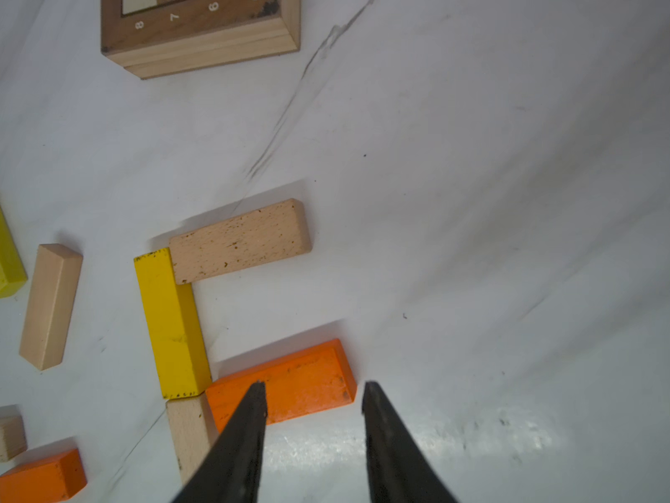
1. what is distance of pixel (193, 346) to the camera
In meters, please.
0.173 m
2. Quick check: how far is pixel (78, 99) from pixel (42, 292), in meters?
0.142 m
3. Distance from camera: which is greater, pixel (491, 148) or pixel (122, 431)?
Pixel (122, 431)
